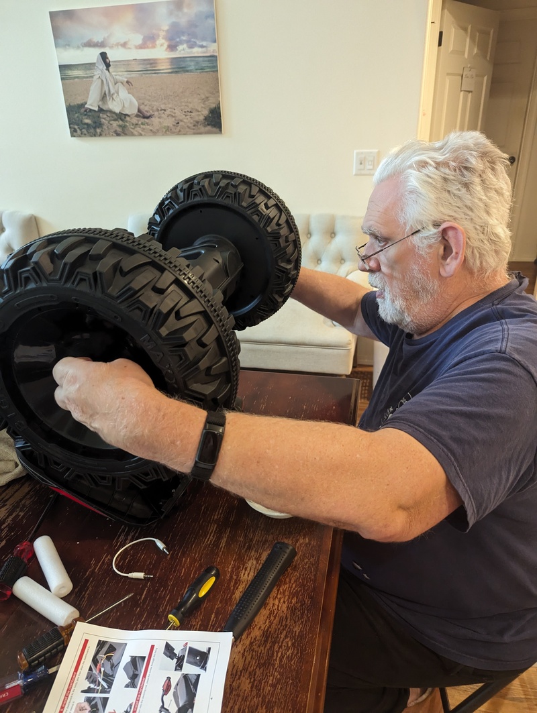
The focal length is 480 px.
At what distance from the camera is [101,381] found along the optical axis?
0.64 meters

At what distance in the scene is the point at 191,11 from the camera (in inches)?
103

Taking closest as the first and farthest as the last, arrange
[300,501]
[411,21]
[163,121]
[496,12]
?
[300,501]
[411,21]
[163,121]
[496,12]

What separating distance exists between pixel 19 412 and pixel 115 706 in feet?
1.38

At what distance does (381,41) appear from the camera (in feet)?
8.21

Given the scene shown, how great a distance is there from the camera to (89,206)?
128 inches

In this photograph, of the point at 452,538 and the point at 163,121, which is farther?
the point at 163,121

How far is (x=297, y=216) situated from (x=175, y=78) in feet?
3.46

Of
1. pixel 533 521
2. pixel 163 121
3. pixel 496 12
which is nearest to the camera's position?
pixel 533 521

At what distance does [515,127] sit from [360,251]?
4512mm

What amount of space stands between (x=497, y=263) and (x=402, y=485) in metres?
0.50

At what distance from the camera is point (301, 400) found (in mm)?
1213

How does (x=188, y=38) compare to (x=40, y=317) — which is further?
(x=188, y=38)

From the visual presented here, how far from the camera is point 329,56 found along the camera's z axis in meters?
2.58

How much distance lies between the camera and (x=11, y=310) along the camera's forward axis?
0.64 metres

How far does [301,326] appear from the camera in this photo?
237cm

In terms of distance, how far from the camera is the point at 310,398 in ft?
4.00

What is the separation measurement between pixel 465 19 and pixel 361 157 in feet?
4.33

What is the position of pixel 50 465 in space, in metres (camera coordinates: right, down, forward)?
(-0.36, 0.18, 0.79)

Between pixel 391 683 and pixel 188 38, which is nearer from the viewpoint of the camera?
pixel 391 683

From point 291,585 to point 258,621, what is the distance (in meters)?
0.07

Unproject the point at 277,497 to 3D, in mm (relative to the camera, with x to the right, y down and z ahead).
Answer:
(12, 179, 617)

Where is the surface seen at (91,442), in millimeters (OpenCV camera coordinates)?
(-279, 136, 765)
